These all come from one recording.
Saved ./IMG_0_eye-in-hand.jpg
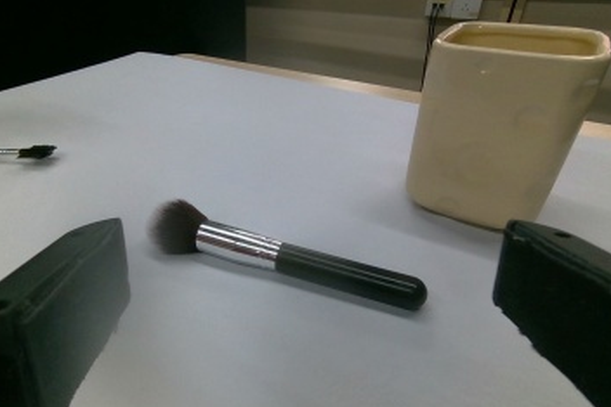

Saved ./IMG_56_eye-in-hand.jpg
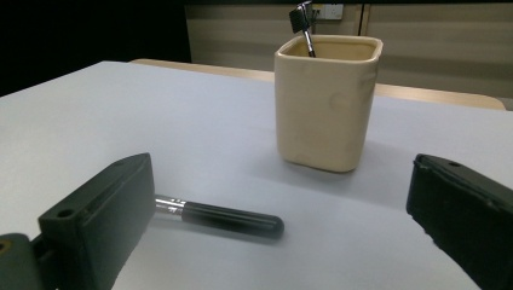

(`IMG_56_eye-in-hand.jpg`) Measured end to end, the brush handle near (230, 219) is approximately 8.0 centimetres.
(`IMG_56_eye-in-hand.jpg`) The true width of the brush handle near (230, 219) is 1.5 centimetres.
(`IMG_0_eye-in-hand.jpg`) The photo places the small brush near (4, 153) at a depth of 34.5 centimetres.
